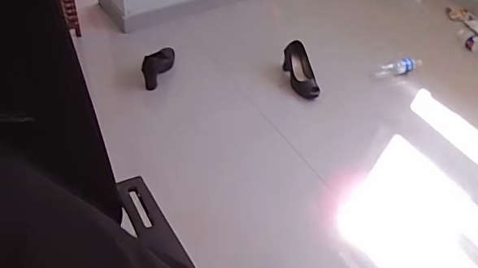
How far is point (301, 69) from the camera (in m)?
1.734
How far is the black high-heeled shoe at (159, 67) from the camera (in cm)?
182.6
